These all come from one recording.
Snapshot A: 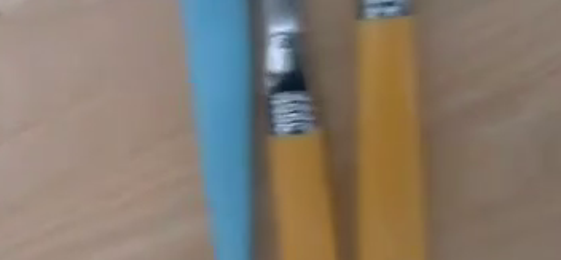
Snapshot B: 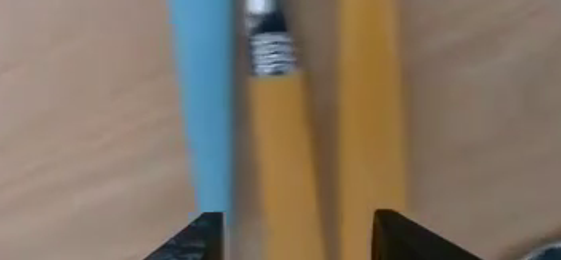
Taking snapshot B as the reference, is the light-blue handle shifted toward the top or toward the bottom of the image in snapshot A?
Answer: toward the bottom
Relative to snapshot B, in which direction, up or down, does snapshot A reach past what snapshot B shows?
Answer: up
